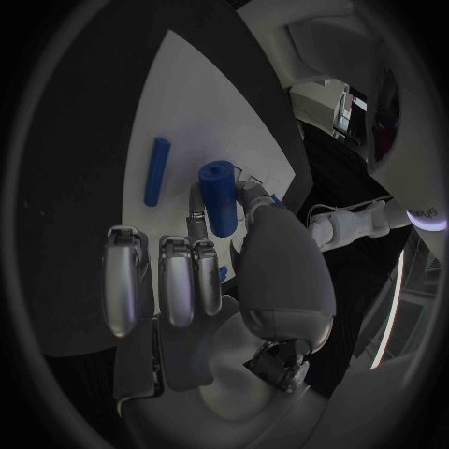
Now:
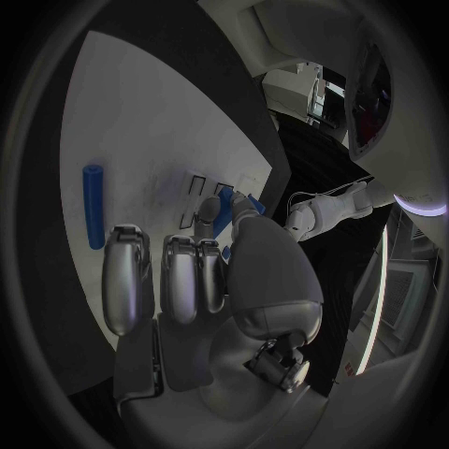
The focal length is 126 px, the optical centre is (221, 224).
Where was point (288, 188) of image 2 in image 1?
[309, 199]
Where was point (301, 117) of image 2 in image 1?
[327, 130]
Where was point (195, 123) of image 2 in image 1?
[237, 123]
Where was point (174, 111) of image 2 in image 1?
[224, 111]
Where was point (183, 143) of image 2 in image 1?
[228, 137]
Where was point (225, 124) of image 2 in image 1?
[260, 128]
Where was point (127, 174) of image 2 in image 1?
[184, 151]
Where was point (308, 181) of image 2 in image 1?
[329, 195]
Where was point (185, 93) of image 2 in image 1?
[233, 98]
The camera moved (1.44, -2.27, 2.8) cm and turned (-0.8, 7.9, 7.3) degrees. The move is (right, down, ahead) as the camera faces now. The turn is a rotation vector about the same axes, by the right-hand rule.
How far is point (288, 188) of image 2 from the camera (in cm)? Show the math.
Match in image 1: (309, 199)
Lens distortion: too large to triangulate
Depth ≈ 121.2 cm
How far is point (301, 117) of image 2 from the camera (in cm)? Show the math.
Match in image 1: (327, 130)
Lens distortion: too large to triangulate
Depth ≈ 105.6 cm
